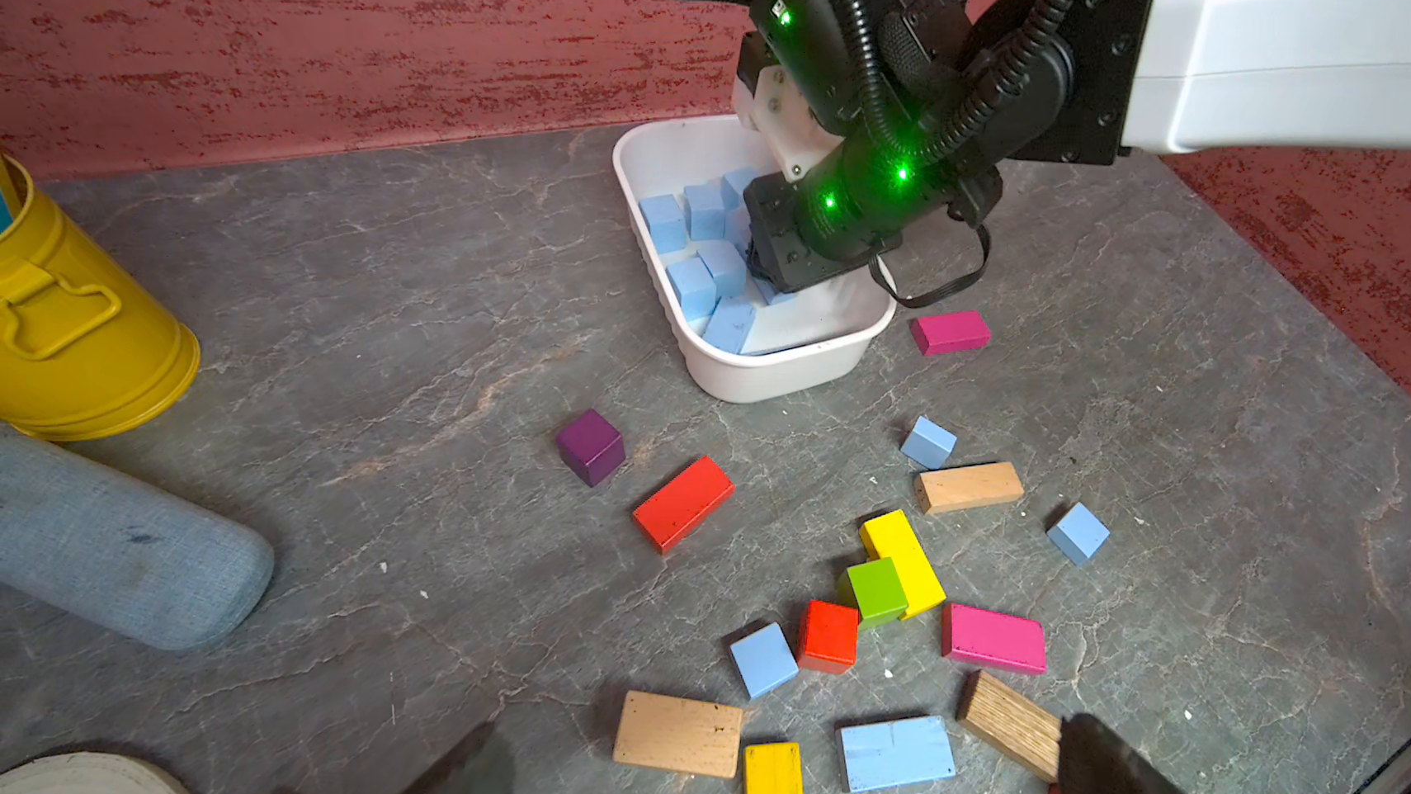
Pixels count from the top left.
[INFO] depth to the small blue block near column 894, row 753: 29.9 cm.
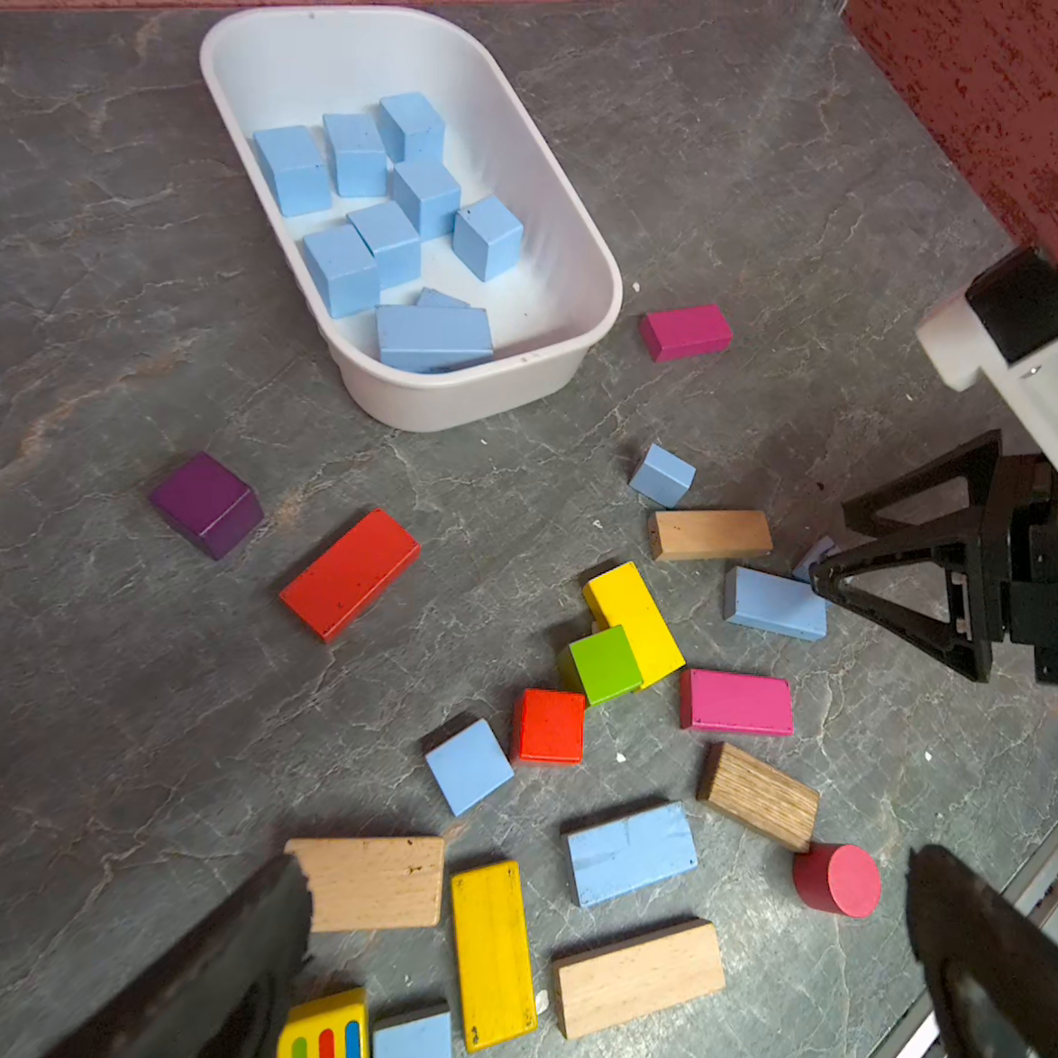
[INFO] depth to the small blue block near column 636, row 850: 28.4 cm.
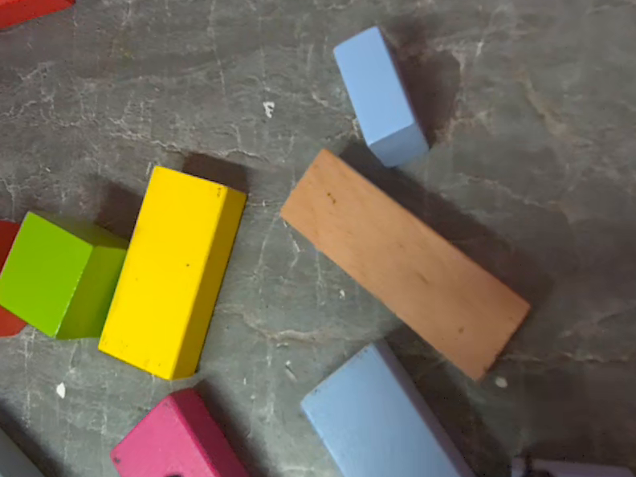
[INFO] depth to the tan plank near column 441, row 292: 15.1 cm.
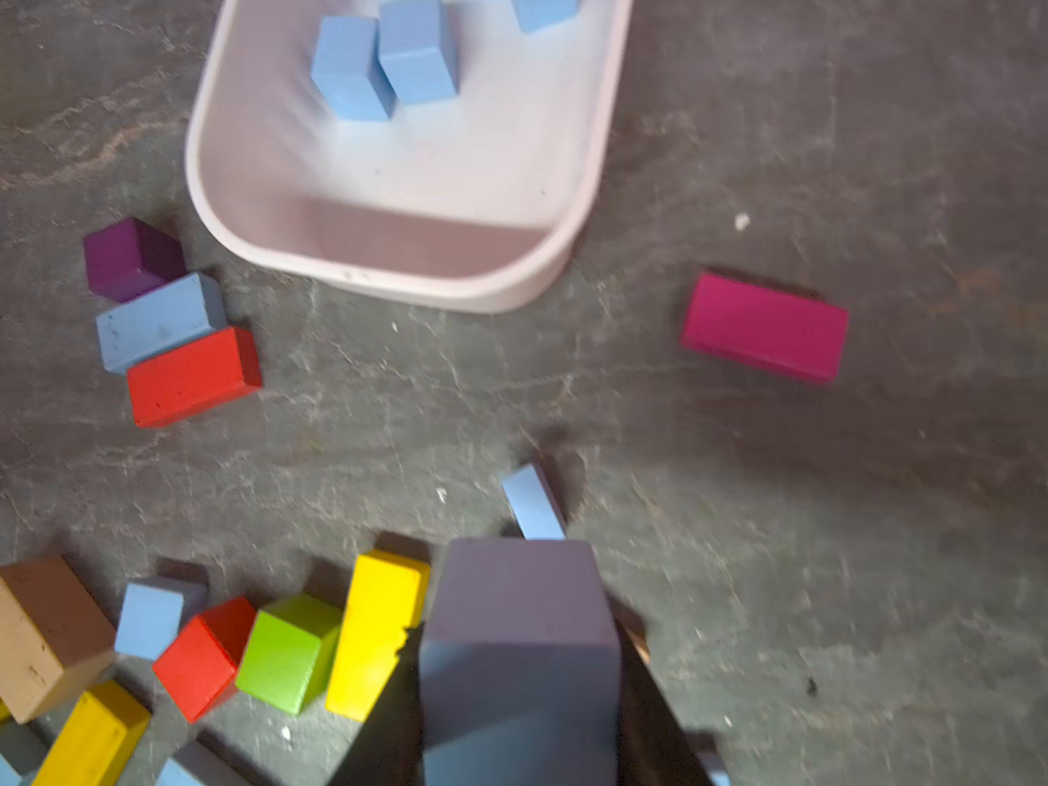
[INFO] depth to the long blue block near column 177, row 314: 23.7 cm.
